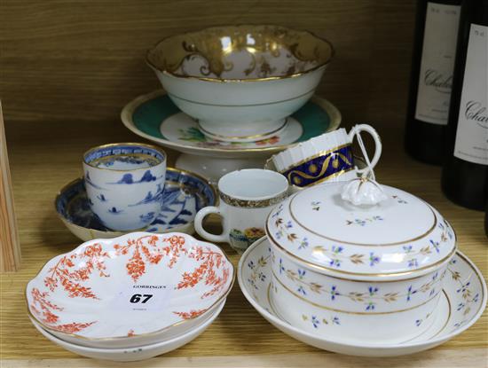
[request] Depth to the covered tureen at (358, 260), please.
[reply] approximately 31.5 inches
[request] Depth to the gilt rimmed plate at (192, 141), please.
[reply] approximately 42.9 inches
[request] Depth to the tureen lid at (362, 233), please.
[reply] approximately 32.1 inches
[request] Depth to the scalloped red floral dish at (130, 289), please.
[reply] approximately 35.7 inches
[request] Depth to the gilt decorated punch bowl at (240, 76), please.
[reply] approximately 46.1 inches
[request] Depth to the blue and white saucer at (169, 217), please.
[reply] approximately 40.2 inches
